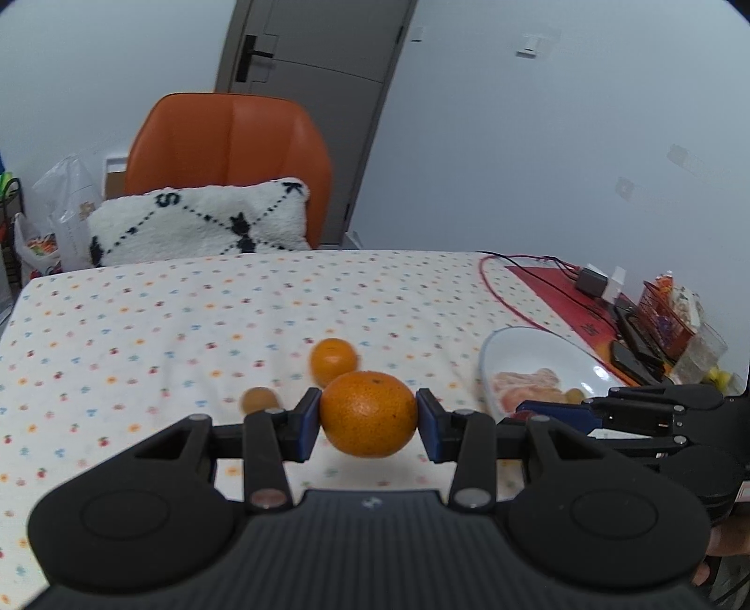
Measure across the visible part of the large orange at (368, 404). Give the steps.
Actual span ≈ 3.7 cm
Edges: (368, 371), (368, 458)
Span in the image = 458 - 371 = 87 px
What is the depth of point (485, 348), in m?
0.306
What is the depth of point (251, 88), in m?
1.322
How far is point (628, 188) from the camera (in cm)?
73.1
